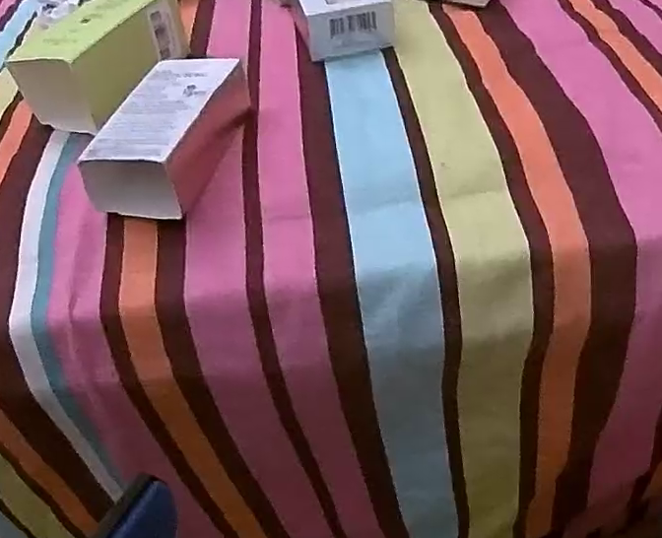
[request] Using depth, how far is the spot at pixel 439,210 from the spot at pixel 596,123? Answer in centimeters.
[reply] 9.2 cm
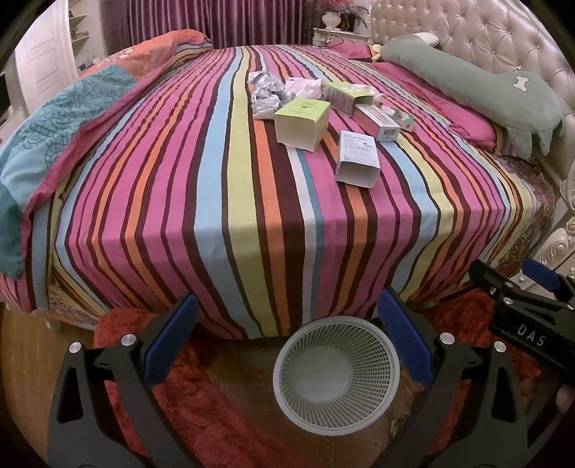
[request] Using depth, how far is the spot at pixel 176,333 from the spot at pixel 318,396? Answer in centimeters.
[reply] 58.6 cm
